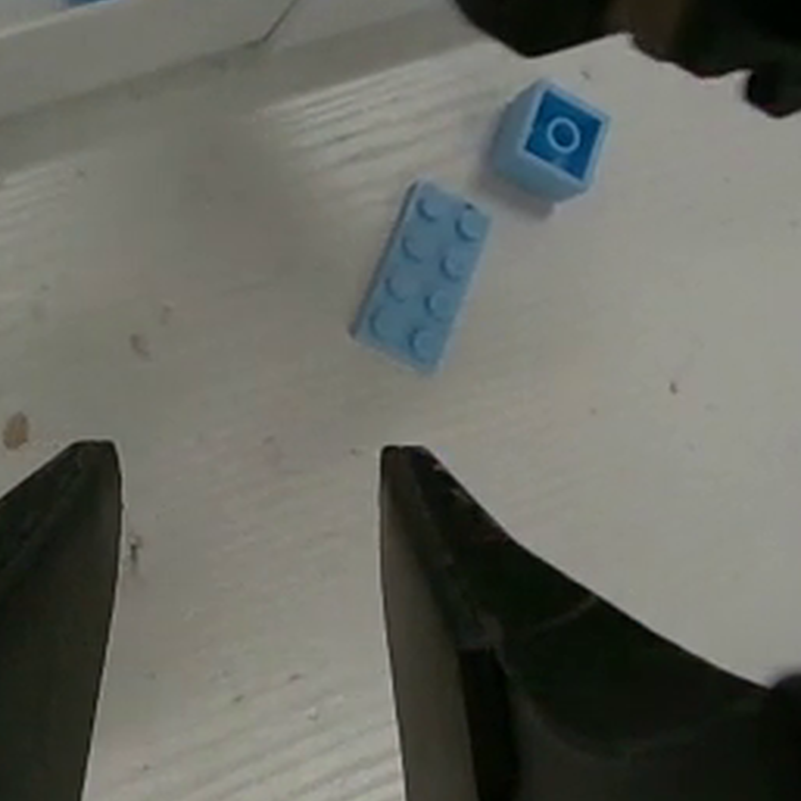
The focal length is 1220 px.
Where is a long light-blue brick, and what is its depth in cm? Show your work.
Pixel: (425, 269)
Opposite edges: (391, 356), (459, 195)
Apparent size = sqrt((459 - 391)^2 + (356 - 195)^2) = 175 px
True size: about 3.3 cm
Distance = focal length * true size / apparent size = 1220 * 3.3 / 175 = 23.0 cm
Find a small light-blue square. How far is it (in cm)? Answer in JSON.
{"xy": [556, 135], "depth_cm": 22.6}
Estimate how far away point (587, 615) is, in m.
0.092
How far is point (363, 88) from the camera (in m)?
0.222
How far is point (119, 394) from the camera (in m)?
0.201
